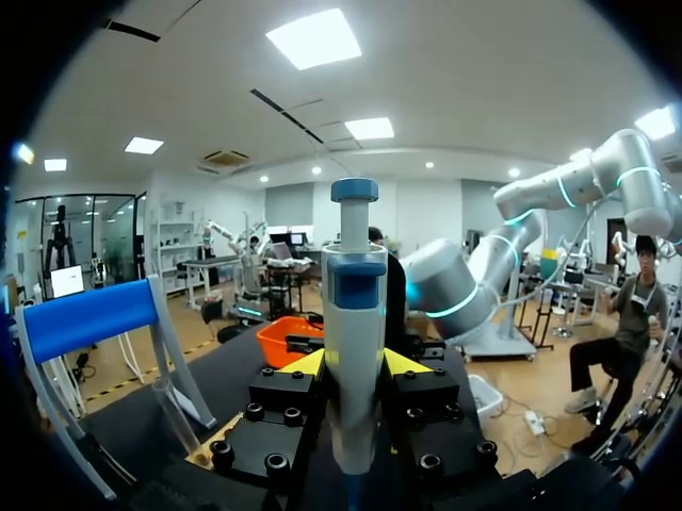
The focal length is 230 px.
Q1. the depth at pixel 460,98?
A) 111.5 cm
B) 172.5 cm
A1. B

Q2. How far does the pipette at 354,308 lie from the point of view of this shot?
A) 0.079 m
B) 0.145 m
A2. A

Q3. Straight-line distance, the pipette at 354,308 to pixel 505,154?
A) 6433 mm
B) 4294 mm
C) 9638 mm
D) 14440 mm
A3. B

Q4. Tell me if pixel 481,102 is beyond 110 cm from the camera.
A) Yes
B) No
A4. A

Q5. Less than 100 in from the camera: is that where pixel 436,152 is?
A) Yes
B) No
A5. B

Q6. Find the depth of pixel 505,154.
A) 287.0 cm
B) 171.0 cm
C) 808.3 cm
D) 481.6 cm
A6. A

